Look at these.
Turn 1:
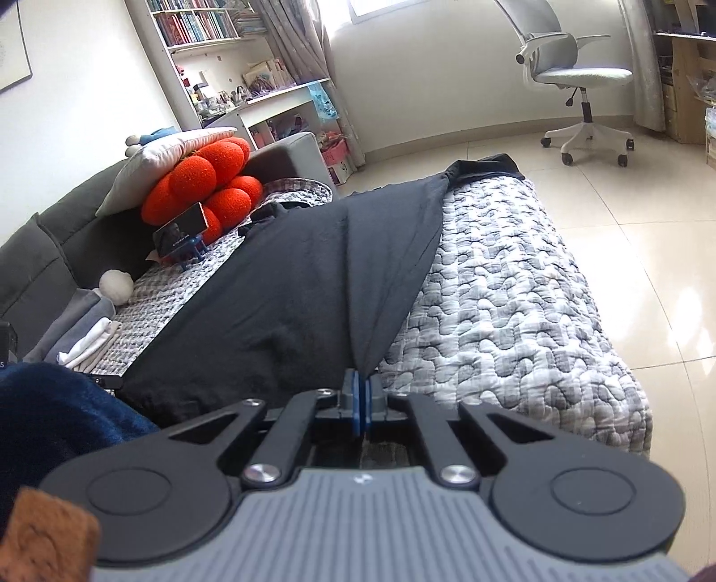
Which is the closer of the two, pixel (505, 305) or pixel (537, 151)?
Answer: pixel (505, 305)
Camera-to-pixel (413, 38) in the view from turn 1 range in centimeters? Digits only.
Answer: 168.0
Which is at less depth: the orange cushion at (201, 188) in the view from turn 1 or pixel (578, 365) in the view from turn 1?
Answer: pixel (578, 365) in the view from turn 1
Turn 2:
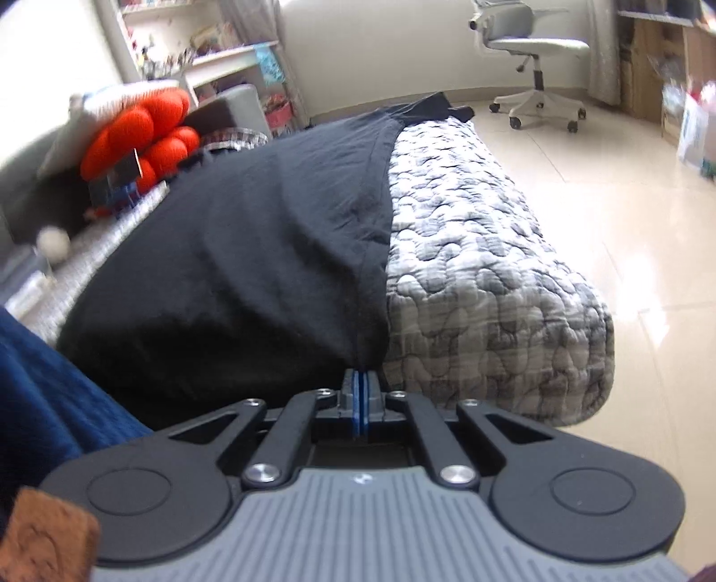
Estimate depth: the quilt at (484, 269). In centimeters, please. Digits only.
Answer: 18.8
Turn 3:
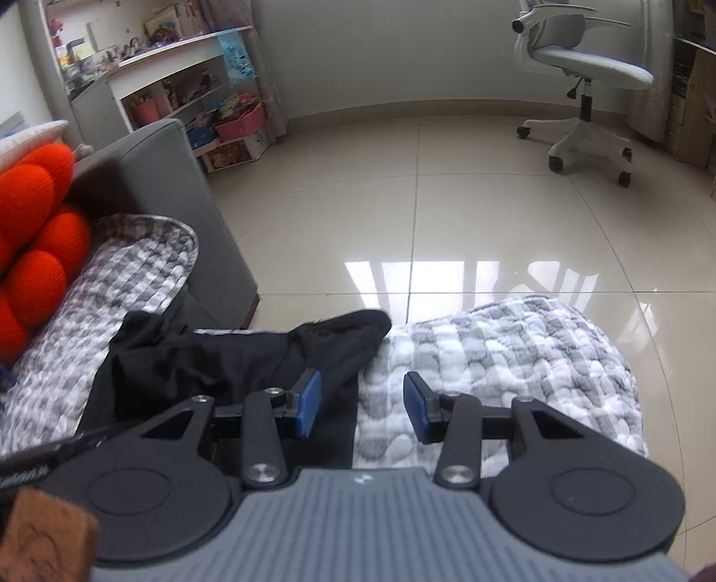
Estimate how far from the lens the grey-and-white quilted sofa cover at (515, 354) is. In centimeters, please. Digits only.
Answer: 19.9
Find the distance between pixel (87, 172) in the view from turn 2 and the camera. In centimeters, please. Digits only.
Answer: 62.0
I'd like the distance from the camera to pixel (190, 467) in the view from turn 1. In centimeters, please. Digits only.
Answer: 5.5
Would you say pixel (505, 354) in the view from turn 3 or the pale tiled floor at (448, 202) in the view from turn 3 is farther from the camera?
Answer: pale tiled floor at (448, 202) in the view from turn 3
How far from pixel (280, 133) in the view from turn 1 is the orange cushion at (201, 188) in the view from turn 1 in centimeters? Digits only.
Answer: 143.8
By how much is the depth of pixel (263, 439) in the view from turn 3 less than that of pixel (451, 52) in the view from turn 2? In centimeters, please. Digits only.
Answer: 161.8
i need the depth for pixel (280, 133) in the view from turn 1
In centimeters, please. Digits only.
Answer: 195.6
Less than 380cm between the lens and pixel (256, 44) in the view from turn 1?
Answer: yes
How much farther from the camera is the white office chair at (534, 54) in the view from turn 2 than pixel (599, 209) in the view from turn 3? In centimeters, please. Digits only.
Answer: 22.0
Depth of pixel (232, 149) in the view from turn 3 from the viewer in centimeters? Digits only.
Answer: 156.9
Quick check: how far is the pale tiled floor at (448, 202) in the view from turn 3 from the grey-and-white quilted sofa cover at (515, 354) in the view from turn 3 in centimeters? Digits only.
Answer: 91.2
